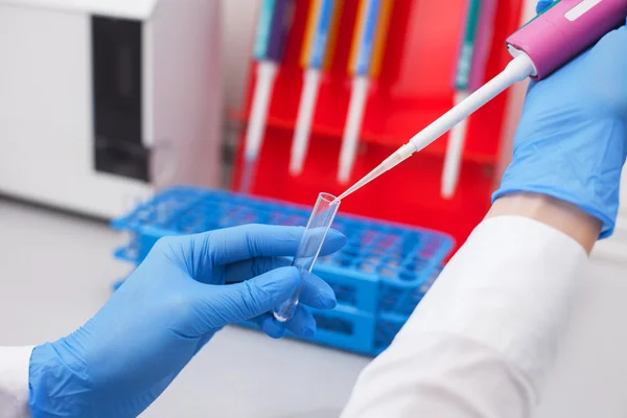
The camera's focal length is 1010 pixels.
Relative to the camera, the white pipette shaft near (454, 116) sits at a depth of 22.1 inches.
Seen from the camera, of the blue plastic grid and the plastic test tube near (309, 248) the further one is the blue plastic grid.
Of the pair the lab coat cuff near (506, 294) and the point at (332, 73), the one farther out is the point at (332, 73).
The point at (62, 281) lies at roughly 31.3 inches from the camera.
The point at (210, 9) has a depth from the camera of 36.6 inches.
